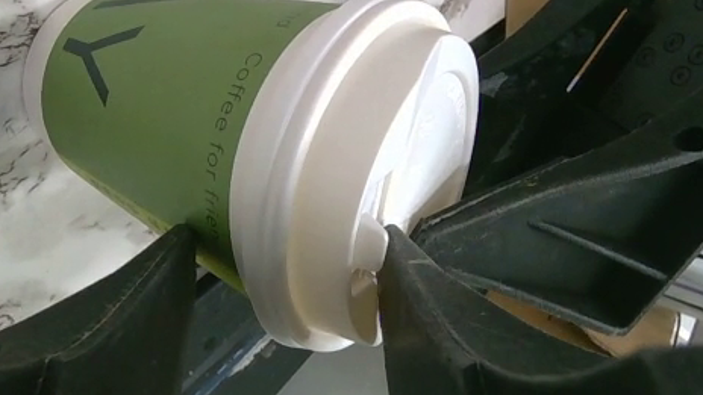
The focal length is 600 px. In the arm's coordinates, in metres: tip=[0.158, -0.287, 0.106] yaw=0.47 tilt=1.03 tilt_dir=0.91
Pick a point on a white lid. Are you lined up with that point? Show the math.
White lid: pixel (358, 135)
Spot straight below the gripper: (50, 145)
Error right in the image: about -0.003 m
Error up in the image: about 0.035 m
Image right, in the arm's axes = (cos(yaw), sin(yaw)) = (cos(0.47), sin(0.47)) = (0.892, 0.453)
Image up, in the arm's axes = (-sin(yaw), cos(yaw)) = (-0.453, 0.892)
Move = error right * image right + error up * image up = -0.003 * (0.892, 0.453) + 0.035 * (-0.453, 0.892) = (-0.019, 0.030) m
New position = tip + move = (0.158, -0.287) + (-0.019, 0.030) = (0.139, -0.257) m
Length of the move = sqrt((-0.019)^2 + 0.030^2) = 0.036 m
Lined up (within 0.02 m)? 0.036 >= 0.02, so no
